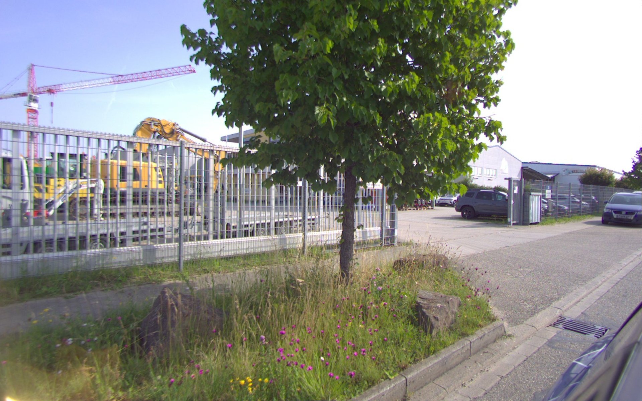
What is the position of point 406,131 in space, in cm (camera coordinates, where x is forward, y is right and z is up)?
(310, 83, 58)

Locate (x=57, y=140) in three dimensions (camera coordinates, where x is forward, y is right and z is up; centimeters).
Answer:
(455, -355, 74)

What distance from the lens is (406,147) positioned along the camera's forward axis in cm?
297

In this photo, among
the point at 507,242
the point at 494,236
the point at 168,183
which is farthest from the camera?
the point at 494,236

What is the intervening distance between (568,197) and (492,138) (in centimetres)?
1965

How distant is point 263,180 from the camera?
10.6ft

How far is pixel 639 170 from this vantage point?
24.2 m

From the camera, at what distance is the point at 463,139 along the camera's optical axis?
327 cm

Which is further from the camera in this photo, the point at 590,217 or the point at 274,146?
the point at 590,217

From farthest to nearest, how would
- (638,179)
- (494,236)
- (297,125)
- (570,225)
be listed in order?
(638,179)
(570,225)
(494,236)
(297,125)

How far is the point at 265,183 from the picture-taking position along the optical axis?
126 inches

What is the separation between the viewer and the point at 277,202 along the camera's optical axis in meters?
6.65

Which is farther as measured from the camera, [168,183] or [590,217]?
[590,217]

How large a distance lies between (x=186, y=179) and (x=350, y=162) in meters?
3.38

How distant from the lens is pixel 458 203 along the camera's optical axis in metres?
19.2

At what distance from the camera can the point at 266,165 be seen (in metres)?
3.24

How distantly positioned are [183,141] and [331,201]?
3399 millimetres

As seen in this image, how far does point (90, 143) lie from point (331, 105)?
13.1 ft

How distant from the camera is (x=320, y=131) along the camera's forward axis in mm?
2827

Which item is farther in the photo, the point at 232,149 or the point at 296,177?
the point at 232,149

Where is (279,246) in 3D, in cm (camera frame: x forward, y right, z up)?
(654, -73, -95)

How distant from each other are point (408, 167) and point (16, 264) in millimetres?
5007

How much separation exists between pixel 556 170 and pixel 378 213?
78568 millimetres
